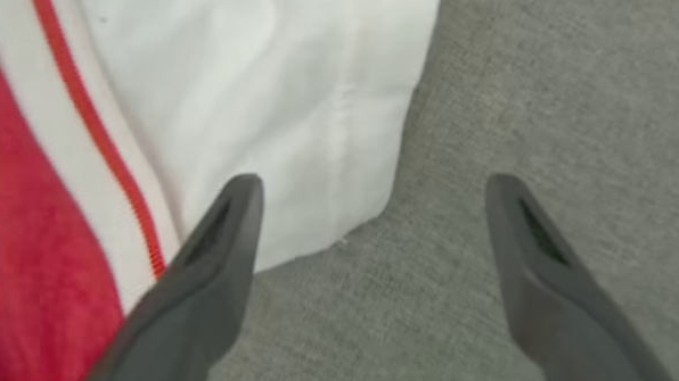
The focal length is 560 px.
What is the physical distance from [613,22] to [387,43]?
78mm

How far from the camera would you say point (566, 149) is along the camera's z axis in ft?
0.502

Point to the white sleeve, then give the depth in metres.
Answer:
(278, 60), 0.119 metres

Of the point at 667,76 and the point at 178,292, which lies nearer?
the point at 178,292

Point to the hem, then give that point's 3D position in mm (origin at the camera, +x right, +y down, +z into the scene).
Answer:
[392,94], at (12, -22, 126)

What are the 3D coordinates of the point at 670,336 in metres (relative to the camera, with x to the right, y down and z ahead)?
(0.094, 0.042, 0.155)

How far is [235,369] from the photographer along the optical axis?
0.482ft

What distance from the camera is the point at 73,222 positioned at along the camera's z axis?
12.3cm

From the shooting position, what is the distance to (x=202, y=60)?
4.81 inches

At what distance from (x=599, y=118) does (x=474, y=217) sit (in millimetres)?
47

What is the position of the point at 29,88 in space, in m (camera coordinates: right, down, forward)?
(-0.063, -0.021, 0.114)

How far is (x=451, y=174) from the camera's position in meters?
0.150

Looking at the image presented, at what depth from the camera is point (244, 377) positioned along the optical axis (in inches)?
5.78

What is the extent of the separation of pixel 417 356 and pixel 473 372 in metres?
0.016

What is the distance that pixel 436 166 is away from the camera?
0.493 feet

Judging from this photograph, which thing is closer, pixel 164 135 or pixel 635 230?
pixel 164 135

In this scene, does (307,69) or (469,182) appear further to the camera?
(469,182)

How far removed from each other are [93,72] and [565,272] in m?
0.099

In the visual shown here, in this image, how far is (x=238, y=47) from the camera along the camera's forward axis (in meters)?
0.121
